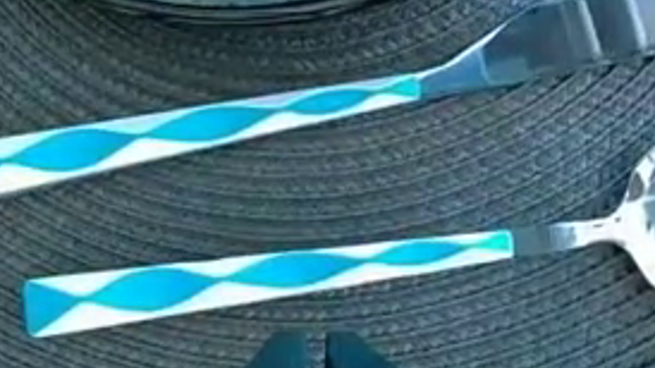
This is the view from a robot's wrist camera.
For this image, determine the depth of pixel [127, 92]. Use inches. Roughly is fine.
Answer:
Estimated at 8 in.
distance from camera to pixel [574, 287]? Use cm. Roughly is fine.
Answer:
About 20 cm from the camera.
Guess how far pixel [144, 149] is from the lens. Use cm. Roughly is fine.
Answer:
It's 19 cm away.
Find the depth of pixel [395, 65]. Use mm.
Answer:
Pixel [395, 65] sits about 200 mm away.
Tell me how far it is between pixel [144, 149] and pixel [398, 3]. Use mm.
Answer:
My estimate is 73 mm.
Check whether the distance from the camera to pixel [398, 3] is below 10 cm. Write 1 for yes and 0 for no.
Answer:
0
